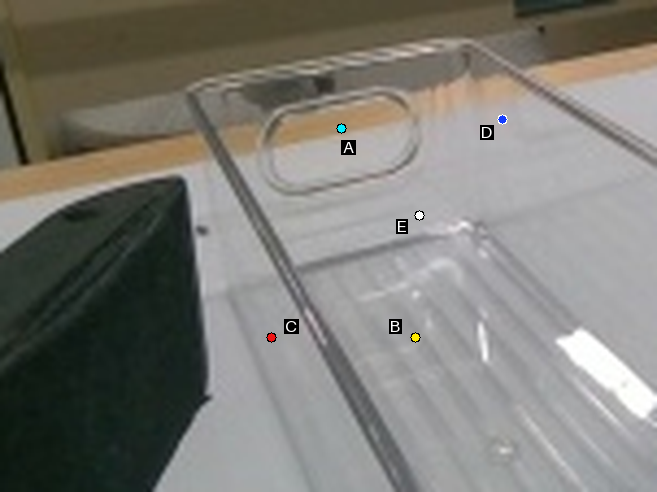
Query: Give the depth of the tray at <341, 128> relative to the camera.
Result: approx. 34.9 centimeters
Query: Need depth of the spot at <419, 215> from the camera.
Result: approx. 36.2 centimeters
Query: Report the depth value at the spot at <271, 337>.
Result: approx. 28.0 centimeters
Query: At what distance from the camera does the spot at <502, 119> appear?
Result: approx. 31.0 centimeters
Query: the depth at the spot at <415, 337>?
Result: approx. 30.3 centimeters
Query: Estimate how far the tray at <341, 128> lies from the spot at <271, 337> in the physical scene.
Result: approx. 10.0 centimeters
